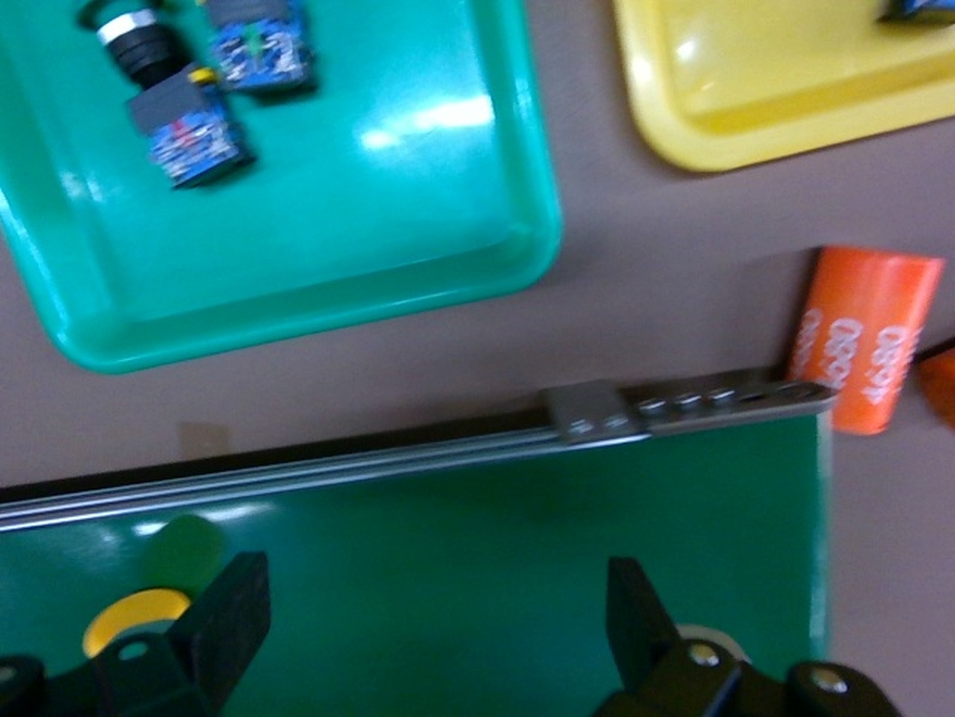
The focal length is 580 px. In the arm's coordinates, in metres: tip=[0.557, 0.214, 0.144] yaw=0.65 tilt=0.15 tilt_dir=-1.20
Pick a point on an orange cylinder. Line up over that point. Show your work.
Orange cylinder: at (870, 298)
Where the gripper would land: (462, 447)
Offset right in the picture ≈ 0.177 m
Offset up in the picture ≈ 0.061 m
Picture right, in the arm's axes = (cos(yaw), sin(yaw)) = (cos(0.65), sin(0.65)) = (0.796, 0.605)
Picture up, in the arm's axes = (-sin(yaw), cos(yaw)) = (-0.605, 0.796)
Move = offset right × picture right + offset up × picture up = 0.177 × (0.796, 0.605) + 0.061 × (-0.605, 0.796) = (0.104, 0.156) m
Target = tip + move = (0.557, 0.214) + (0.104, 0.156) = (0.661, 0.370) m
Length of the move = √(0.104² + 0.156²) = 0.187 m
Lined up before moving (within 0.02 m)? 0.187 ≥ 0.02, so no
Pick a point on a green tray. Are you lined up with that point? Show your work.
Green tray: at (396, 194)
Where the gripper would land: (462, 447)
Offset right in the picture ≈ -0.032 m
Offset up in the picture ≈ 0.106 m
Picture right, in the arm's axes = (cos(yaw), sin(yaw)) = (cos(0.65), sin(0.65)) = (0.796, 0.605)
Picture up, in the arm's axes = (-sin(yaw), cos(yaw)) = (-0.605, 0.796)
Move = offset right × picture right + offset up × picture up = -0.032 × (0.796, 0.605) + 0.106 × (-0.605, 0.796) = (-0.090, 0.065) m
Target = tip + move = (0.557, 0.214) + (-0.090, 0.065) = (0.467, 0.279) m
Length of the move = √((-0.090)² + 0.065²) = 0.111 m
Lined up (within 0.02 m)? 0.111 ≥ 0.02, so no
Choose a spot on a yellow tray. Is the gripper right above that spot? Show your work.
Yellow tray: at (737, 82)
Where the gripper would land: (462, 447)
Offset right in the picture ≈ 0.125 m
Offset up in the picture ≈ 0.154 m
Picture right, in the arm's axes = (cos(yaw), sin(yaw)) = (cos(0.65), sin(0.65)) = (0.796, 0.605)
Picture up, in the arm's axes = (-sin(yaw), cos(yaw)) = (-0.605, 0.796)
Move = offset right × picture right + offset up × picture up = 0.125 × (0.796, 0.605) + 0.154 × (-0.605, 0.796) = (0.006, 0.198) m
Target = tip + move = (0.557, 0.214) + (0.006, 0.198) = (0.563, 0.412) m
Length of the move = √(0.006² + 0.198²) = 0.198 m
Lined up (within 0.02 m)? 0.198 ≥ 0.02, so no
